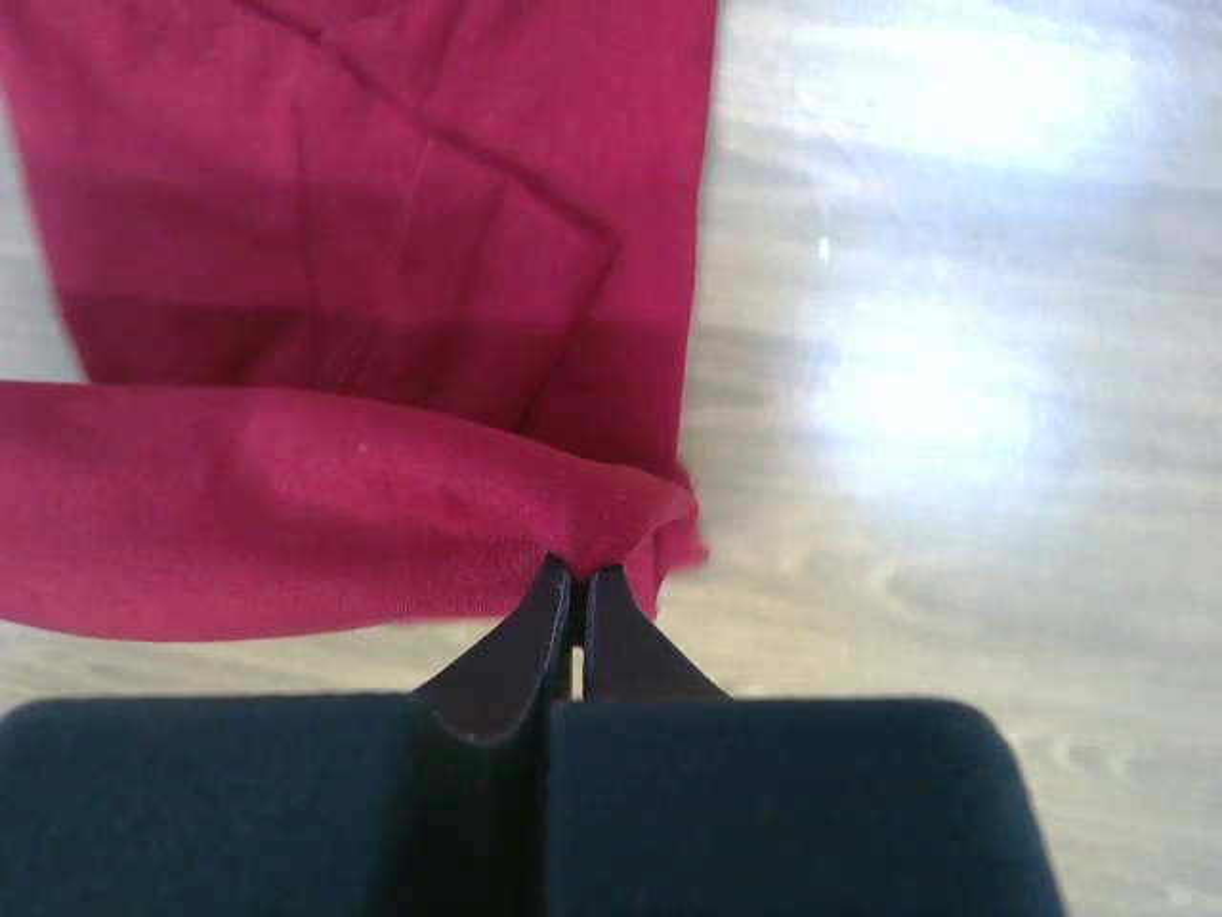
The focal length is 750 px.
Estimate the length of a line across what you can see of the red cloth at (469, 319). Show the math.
Physical span ~ 23.2 cm
Edges: (67, 319), (688, 319)
Span in pixels = 688 - 67 = 621 px
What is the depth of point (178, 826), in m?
0.03
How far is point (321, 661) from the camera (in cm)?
35.9
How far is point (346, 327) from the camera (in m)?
0.27
